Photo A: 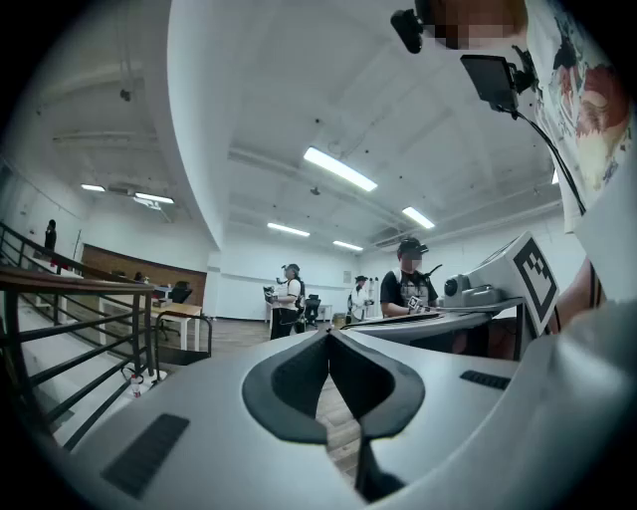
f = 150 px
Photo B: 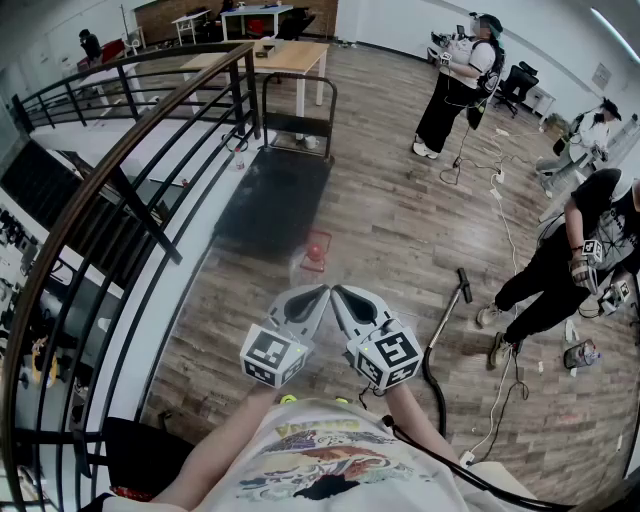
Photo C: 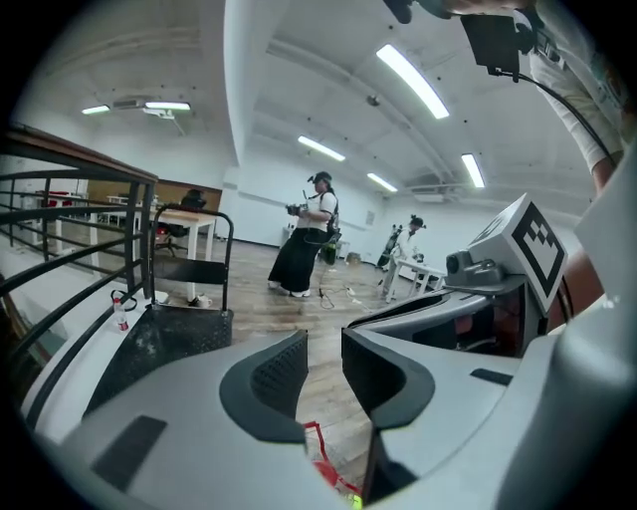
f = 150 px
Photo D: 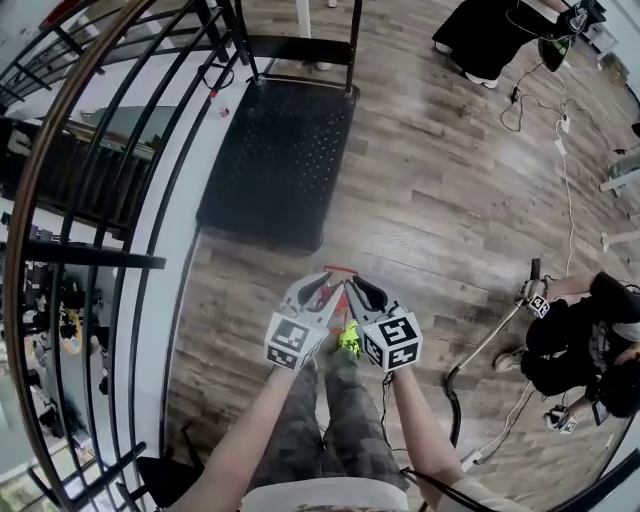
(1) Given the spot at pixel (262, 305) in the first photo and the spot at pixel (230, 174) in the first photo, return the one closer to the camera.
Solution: The spot at pixel (230, 174) in the first photo.
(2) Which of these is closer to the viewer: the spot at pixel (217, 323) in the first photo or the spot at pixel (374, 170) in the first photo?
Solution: The spot at pixel (374, 170) in the first photo.
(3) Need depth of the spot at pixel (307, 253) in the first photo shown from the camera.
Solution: Approximately 5.58 m.
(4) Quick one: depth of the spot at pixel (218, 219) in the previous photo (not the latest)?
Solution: Approximately 3.55 m.
